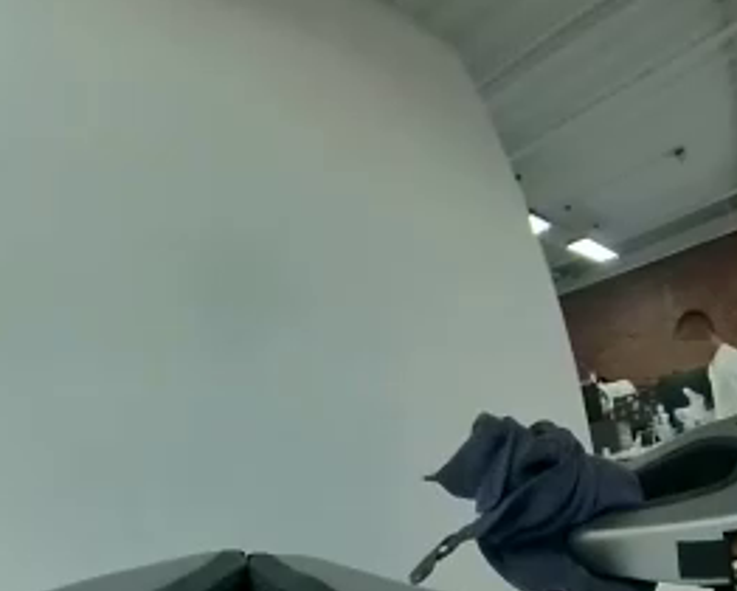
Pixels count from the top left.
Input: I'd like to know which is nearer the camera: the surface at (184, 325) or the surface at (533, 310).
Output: the surface at (184, 325)
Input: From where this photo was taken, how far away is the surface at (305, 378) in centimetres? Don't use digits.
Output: sixty-five centimetres
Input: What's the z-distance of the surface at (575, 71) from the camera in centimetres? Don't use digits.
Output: two hundred twenty-four centimetres
